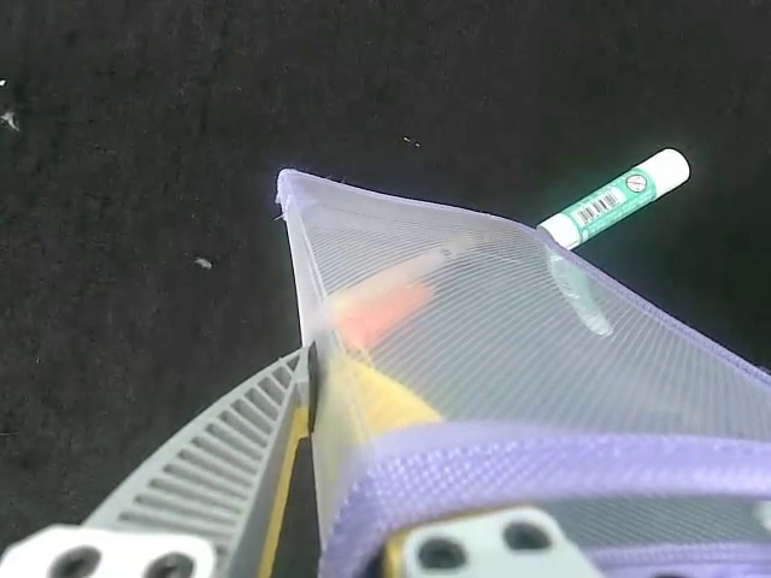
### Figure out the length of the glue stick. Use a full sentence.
From one end to the other, the glue stick is roughly 0.084 m.

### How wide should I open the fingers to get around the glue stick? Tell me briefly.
The glue stick has a width of 0.020 m.

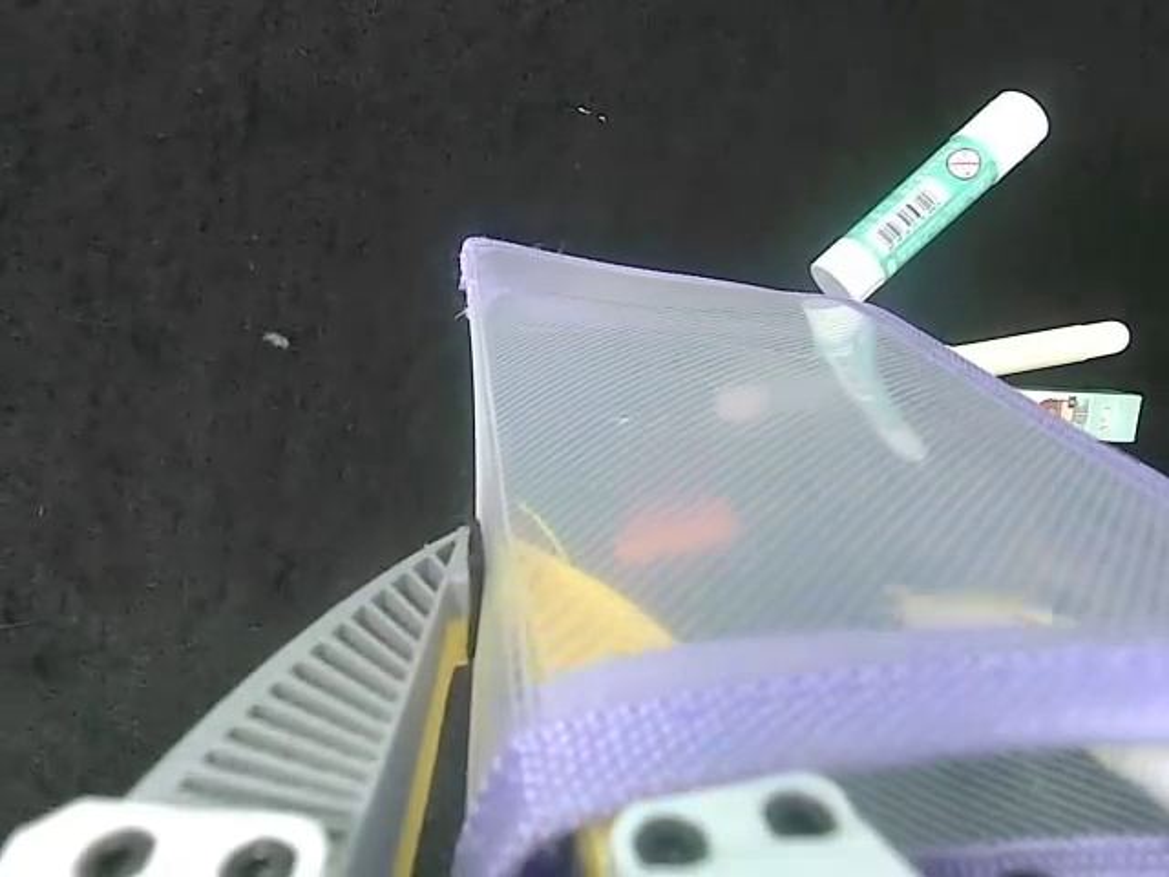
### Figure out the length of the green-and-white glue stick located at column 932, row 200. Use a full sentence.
From one end to the other, the green-and-white glue stick located at column 932, row 200 is roughly 0.087 m.

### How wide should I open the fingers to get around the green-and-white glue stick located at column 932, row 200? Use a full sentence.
The green-and-white glue stick located at column 932, row 200 has a width of 0.020 m.

